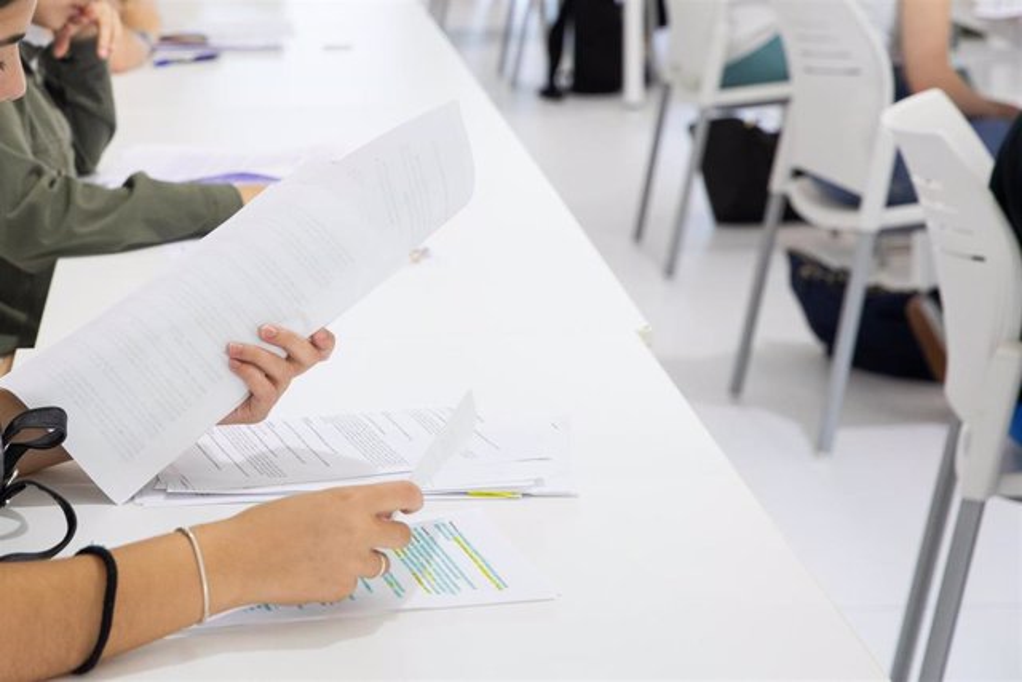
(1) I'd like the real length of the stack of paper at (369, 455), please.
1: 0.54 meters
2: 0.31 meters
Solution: 2
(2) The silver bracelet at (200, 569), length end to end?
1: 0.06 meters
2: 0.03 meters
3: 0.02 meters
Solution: 1
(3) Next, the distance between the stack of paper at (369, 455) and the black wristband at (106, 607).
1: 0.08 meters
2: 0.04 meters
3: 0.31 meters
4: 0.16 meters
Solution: 3
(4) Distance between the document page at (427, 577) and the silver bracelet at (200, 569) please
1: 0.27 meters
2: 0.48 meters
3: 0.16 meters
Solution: 3
